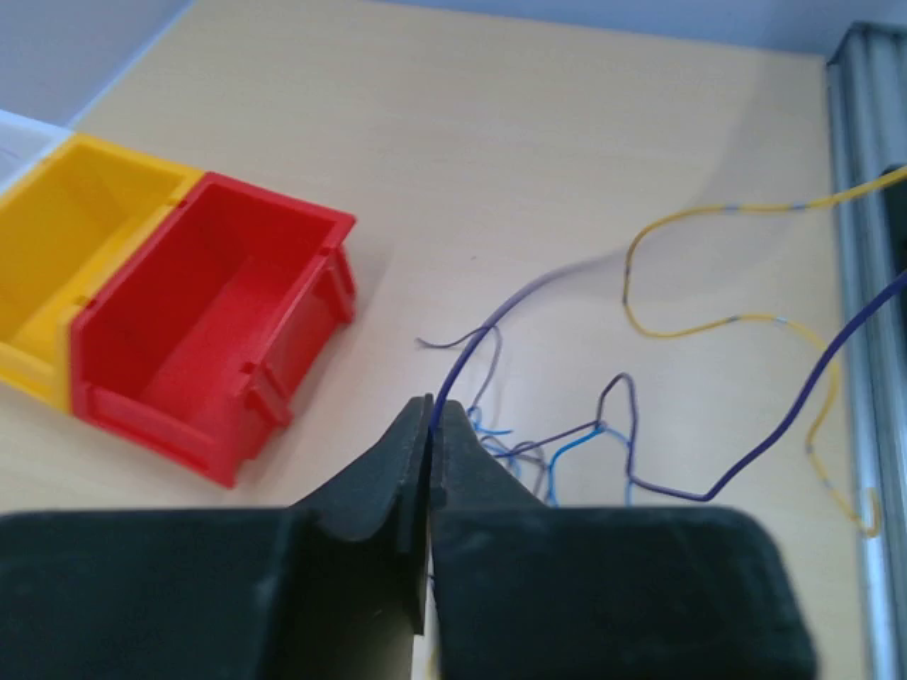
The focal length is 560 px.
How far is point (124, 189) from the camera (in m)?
0.43
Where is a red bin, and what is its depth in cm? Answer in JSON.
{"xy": [196, 343], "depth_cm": 40.2}
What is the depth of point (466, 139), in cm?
51.4
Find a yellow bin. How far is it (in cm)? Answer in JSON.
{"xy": [80, 213], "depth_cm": 42.3}
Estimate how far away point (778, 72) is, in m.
0.55
